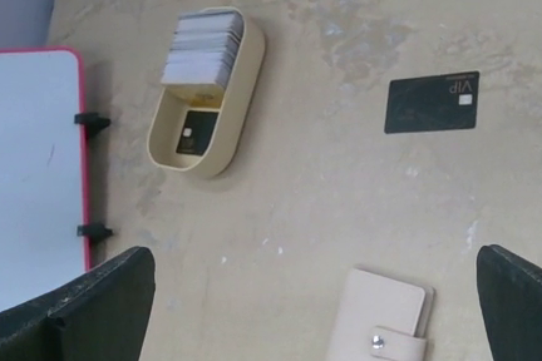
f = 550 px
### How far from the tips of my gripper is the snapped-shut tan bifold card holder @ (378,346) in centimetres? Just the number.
32.6

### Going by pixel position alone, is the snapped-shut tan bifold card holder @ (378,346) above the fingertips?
no

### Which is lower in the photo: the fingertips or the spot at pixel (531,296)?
the spot at pixel (531,296)

